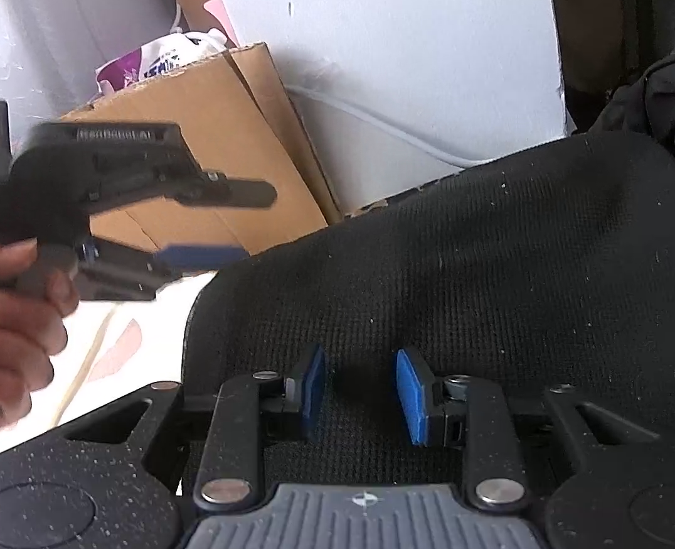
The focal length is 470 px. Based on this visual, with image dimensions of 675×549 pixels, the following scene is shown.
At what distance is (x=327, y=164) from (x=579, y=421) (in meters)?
0.34

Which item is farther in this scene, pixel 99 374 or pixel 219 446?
pixel 99 374

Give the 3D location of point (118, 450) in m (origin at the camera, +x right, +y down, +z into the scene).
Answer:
(-0.035, 0.028, 0.065)

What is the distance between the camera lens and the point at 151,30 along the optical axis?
0.65 m

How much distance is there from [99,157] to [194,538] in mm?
192

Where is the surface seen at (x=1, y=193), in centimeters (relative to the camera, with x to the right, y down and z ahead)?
(-16.3, -3.6, 18.1)

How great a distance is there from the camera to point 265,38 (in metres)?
0.32

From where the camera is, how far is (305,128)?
0.37 meters

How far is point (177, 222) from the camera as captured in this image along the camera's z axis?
430 millimetres

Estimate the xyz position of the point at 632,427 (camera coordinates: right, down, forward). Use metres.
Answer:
(0.051, 0.028, 0.067)

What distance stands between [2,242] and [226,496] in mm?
213

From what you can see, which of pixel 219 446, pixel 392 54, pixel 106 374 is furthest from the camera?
pixel 106 374

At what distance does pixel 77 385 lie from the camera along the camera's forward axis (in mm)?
406

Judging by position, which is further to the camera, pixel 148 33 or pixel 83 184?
pixel 148 33

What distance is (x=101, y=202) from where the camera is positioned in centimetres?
21.3

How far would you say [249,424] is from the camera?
77mm

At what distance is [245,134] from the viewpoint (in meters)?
0.34

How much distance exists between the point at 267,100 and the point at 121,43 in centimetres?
44.2

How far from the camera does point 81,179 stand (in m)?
0.20

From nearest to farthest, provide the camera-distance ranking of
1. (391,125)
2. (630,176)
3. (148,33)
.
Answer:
1. (630,176)
2. (391,125)
3. (148,33)

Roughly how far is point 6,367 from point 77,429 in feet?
0.48

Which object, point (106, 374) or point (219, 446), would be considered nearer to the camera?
point (219, 446)

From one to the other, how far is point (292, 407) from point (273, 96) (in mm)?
293
